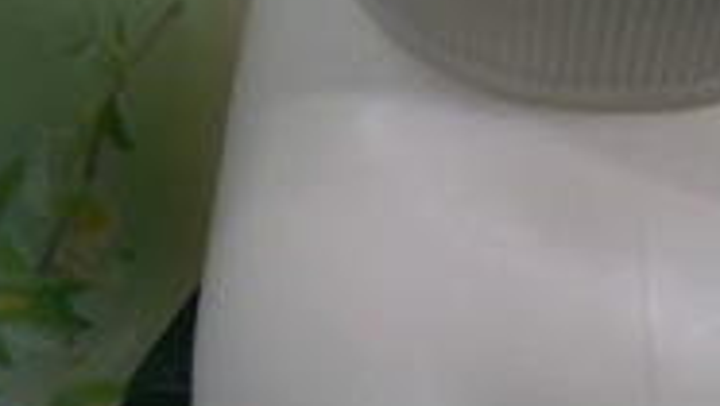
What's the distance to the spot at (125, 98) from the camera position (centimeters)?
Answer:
9.2
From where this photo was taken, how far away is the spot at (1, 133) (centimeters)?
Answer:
8.3
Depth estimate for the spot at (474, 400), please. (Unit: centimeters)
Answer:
6.0
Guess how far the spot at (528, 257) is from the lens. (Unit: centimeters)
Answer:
6.3
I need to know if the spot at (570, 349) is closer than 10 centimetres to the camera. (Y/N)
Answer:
Y
